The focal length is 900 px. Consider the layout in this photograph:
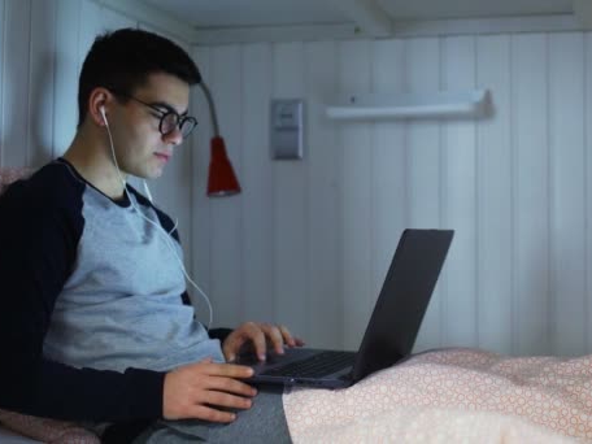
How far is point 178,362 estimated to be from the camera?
147 centimetres

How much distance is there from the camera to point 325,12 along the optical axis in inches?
84.1

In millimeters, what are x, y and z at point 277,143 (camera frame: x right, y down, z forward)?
(-47, -198, 2268)

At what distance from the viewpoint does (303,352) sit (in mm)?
1678

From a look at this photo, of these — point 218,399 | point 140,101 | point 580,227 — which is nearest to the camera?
point 218,399

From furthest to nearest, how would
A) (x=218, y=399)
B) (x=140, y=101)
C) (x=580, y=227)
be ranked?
(x=580, y=227) > (x=140, y=101) > (x=218, y=399)

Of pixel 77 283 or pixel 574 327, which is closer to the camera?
pixel 77 283

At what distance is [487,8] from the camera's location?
2.05m

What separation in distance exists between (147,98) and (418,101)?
80cm

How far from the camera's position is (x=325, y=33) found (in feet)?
7.32

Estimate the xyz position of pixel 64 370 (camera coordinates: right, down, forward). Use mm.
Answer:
(-325, 209, 1278)

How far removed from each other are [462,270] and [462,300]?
0.24 ft

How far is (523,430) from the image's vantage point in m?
1.09

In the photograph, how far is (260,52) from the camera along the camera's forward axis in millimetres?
2283

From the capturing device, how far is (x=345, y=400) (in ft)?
4.11

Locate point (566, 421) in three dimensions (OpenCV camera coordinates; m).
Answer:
(0.37, 0.27, 1.21)

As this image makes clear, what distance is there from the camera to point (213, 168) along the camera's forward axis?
2.19 meters

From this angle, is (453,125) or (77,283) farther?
(453,125)

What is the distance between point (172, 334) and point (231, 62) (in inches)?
39.0

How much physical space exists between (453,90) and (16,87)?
3.40 ft

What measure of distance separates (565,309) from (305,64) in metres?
0.87

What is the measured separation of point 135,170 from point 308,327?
83 cm

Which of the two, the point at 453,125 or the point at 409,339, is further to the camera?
the point at 453,125
